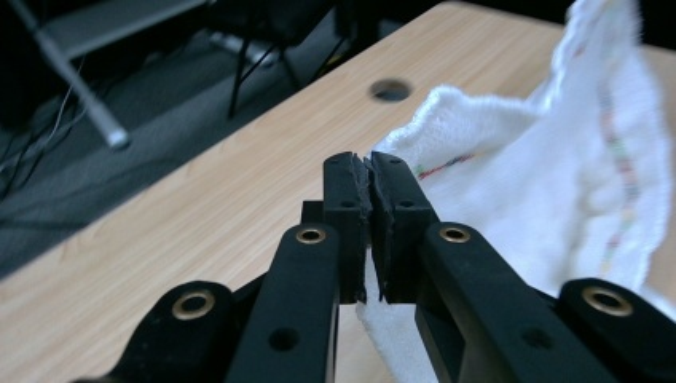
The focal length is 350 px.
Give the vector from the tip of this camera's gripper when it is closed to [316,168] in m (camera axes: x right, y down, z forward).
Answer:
(-0.029, -0.028, 0.213)

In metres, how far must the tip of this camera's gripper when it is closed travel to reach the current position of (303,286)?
0.054

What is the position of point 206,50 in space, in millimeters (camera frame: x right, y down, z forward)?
(-722, -781, 1909)

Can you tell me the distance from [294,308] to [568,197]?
0.879 ft

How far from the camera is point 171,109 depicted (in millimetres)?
1567

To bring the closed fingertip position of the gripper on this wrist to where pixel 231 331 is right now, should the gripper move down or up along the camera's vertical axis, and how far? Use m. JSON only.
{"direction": "down", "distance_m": 0.018}

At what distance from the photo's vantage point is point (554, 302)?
6.3cm

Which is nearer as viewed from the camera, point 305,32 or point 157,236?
point 157,236

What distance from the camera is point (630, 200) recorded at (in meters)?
0.250

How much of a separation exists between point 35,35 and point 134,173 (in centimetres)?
63.6

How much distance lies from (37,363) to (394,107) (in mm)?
363

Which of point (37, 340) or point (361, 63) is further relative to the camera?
point (361, 63)

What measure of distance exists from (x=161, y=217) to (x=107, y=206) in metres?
1.119

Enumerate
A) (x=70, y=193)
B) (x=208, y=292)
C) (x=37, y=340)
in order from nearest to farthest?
(x=208, y=292) < (x=37, y=340) < (x=70, y=193)

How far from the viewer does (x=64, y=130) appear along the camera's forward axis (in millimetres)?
1531

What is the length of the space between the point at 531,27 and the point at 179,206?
494 millimetres

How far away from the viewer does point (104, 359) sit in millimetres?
225

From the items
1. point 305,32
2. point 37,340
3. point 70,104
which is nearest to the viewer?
point 37,340

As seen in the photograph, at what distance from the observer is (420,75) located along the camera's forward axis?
16.18 inches

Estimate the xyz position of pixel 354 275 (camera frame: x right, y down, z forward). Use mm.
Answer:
(5, 21, 87)

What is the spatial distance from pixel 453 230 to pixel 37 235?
149.2cm

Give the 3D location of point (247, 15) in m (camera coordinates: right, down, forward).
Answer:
(-0.276, -0.547, 1.070)

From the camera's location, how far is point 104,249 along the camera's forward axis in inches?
11.17

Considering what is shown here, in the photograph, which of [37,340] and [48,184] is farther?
[48,184]

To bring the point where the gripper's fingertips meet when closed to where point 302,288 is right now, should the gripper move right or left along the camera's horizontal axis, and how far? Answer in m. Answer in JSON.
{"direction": "left", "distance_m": 0.017}

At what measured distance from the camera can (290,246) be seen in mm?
74

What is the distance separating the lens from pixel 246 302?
0.067 metres
